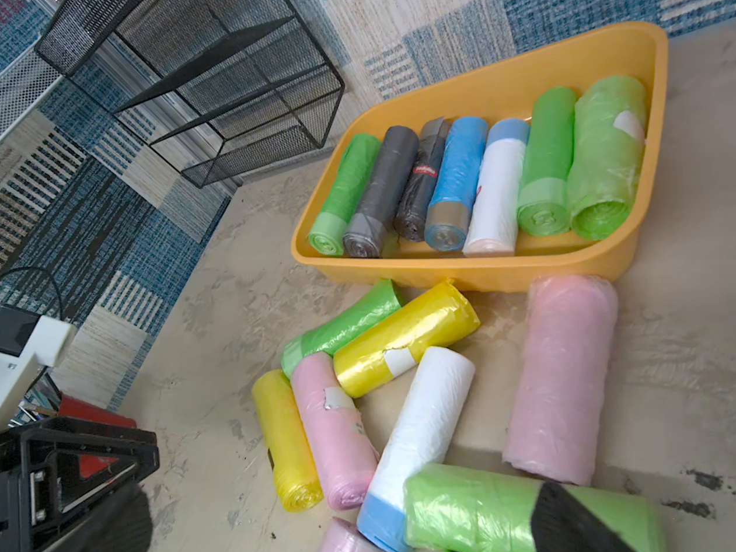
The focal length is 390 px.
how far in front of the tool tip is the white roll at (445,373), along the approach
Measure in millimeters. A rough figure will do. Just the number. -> 196
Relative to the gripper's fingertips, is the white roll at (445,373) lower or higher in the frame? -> higher
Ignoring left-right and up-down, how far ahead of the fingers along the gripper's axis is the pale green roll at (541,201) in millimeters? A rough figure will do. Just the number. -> 271
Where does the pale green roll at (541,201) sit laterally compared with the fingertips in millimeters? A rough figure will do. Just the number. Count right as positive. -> +171
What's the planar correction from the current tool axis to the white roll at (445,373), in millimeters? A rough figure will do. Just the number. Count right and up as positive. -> (+84, -112)
